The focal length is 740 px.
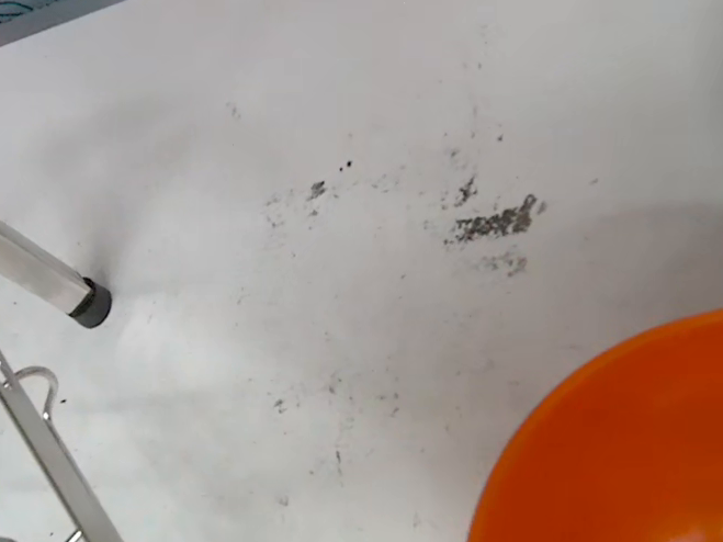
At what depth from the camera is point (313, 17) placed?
0.967ft

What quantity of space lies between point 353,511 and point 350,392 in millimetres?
34

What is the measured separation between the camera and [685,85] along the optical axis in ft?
0.777

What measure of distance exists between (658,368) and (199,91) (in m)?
0.209

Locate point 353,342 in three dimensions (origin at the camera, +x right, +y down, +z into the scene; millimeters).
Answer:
(-4, 22, 234)

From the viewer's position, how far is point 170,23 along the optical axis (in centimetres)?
32.1

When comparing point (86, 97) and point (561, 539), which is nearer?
point (561, 539)

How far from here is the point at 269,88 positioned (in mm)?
287

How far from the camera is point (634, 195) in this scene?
22.7 centimetres

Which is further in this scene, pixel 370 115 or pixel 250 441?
pixel 370 115

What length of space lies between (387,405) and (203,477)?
64 mm

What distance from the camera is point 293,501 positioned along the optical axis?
21.9cm

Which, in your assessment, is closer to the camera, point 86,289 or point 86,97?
point 86,289

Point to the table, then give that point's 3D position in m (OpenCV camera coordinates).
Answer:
(352, 70), at (-0.005, -0.068, 0.278)

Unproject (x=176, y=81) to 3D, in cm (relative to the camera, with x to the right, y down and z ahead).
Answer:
(-7.9, -7.3, 30.5)

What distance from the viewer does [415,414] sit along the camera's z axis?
0.219 metres

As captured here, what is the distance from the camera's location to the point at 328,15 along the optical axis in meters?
0.293
